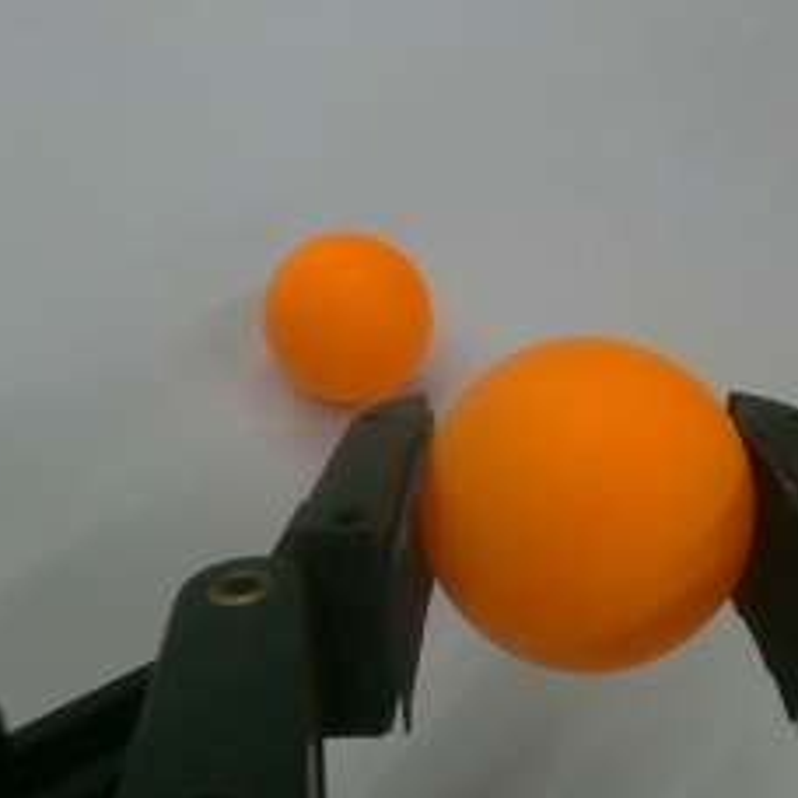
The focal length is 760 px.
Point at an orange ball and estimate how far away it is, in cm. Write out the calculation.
Position in the image: (348, 302)
Edges: (348, 232), (348, 400)
Size in pixels = 400 - 232 = 168 px
Actual size ≈ 3.8 cm
Distance from the camera = focal length · actual size / size in pixels = 760 · 3.8 / 168 = 17.2 cm
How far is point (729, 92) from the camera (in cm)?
32.4
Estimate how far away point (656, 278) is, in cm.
24.3
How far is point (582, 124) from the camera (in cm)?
28.7
